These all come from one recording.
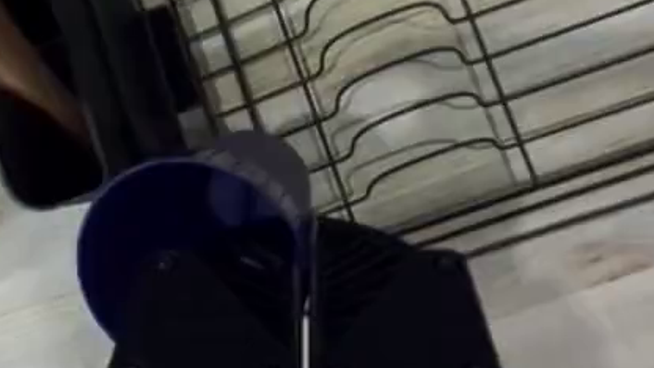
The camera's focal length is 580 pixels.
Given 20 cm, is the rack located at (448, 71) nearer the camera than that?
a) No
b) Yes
a
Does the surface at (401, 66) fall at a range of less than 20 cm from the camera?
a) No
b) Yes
a
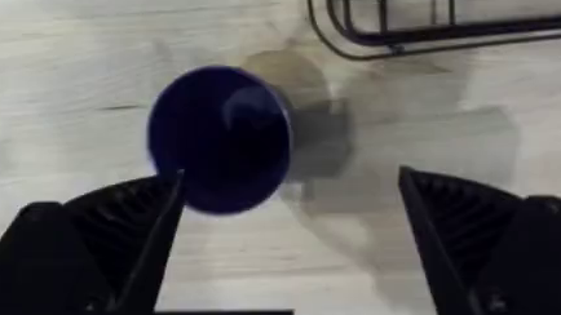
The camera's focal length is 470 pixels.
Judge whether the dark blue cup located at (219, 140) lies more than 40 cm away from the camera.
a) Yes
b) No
b
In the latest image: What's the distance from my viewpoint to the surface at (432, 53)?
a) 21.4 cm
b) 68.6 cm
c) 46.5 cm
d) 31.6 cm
d
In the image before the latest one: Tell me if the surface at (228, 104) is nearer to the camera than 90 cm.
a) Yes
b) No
a
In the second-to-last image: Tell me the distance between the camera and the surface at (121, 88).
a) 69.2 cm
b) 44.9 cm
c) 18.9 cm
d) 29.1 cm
d
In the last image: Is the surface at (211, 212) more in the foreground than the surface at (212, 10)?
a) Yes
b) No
a
